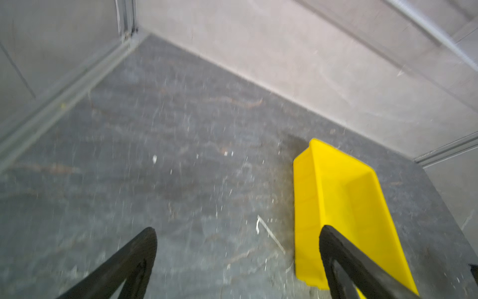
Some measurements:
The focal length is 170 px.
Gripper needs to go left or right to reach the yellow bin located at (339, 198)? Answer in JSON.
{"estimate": "right"}
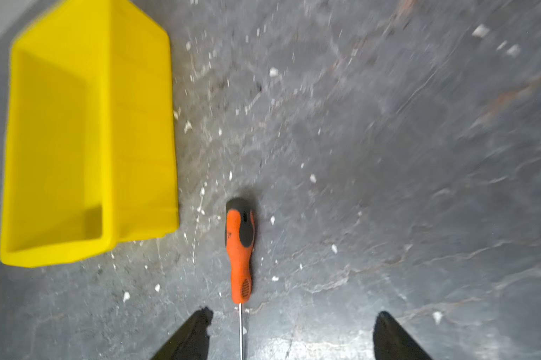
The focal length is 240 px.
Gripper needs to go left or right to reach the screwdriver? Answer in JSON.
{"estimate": "left"}
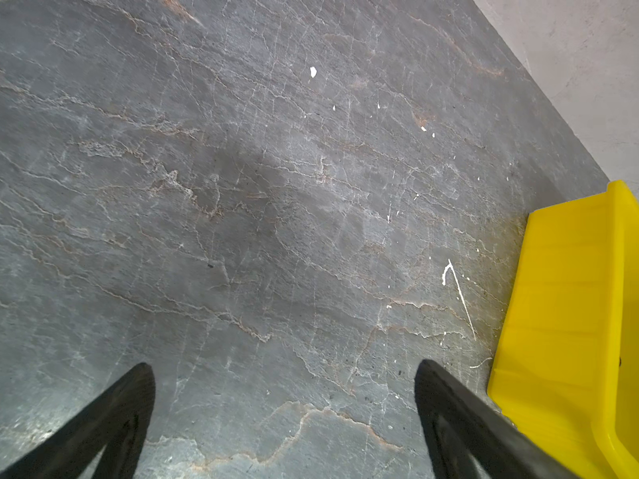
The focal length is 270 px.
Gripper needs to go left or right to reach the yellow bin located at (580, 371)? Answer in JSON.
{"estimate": "right"}
